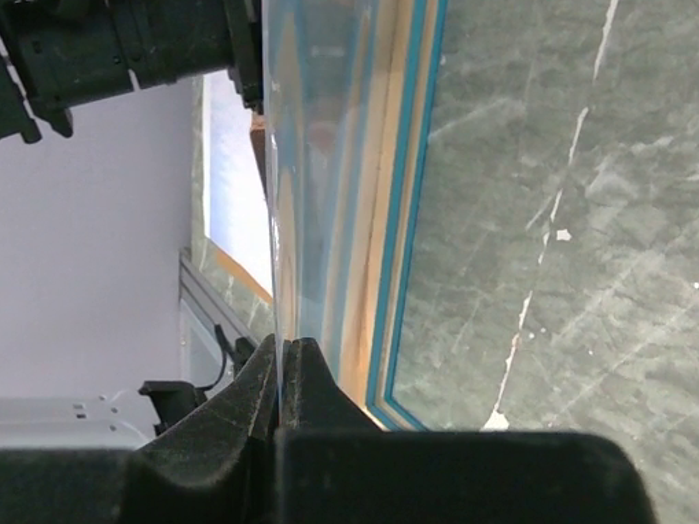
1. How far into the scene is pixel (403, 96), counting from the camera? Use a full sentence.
Pixel (403, 96) is at a depth of 14.9 in.
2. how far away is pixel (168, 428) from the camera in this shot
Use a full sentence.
The image puts pixel (168, 428) at a depth of 19.9 in.
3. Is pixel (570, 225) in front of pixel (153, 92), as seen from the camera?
Yes.
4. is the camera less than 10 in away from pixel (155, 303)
No.
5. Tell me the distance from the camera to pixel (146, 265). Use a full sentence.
Measured from the camera, pixel (146, 265) is 30.5 in away.
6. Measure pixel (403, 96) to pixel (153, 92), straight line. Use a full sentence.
A string stretched from pixel (403, 96) to pixel (153, 92) would measure 16.0 in.
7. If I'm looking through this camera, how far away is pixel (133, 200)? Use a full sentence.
The estimated depth of pixel (133, 200) from the camera is 28.5 in.
